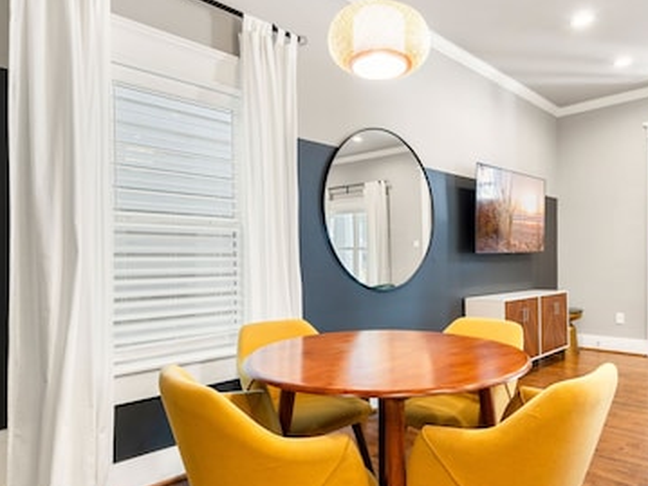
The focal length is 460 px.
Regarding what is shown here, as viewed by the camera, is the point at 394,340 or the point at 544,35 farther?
the point at 544,35

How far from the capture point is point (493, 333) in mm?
2148

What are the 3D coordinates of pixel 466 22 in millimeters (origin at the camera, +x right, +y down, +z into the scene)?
(1176, -1758, 3640)

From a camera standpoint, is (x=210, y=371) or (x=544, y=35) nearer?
(x=210, y=371)

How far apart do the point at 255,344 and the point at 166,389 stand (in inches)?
39.5

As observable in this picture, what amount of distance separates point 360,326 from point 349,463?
6.43ft

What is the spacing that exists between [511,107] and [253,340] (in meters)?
3.98

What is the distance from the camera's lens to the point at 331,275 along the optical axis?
3060 millimetres

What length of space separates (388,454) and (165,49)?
2172 millimetres

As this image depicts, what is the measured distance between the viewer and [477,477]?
1.15m

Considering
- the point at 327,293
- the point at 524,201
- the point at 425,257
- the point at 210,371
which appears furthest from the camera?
the point at 524,201

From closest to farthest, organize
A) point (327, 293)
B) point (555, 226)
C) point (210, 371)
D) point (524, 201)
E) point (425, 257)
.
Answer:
point (210, 371), point (327, 293), point (425, 257), point (524, 201), point (555, 226)

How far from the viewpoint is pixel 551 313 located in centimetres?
431

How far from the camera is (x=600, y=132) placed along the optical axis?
16.9 ft

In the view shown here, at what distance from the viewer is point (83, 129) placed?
6.70 ft

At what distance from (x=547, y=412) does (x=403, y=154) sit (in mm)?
2753

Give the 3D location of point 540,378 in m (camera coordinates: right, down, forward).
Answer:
(1.98, 1.23, 3.87)

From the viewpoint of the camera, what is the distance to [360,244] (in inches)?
126

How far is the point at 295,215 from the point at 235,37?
104cm

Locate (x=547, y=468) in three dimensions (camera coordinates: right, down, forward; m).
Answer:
(0.58, 0.58, 1.09)

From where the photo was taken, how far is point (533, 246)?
4.55m

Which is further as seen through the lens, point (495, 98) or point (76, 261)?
point (495, 98)

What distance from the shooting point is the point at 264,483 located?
1173 millimetres
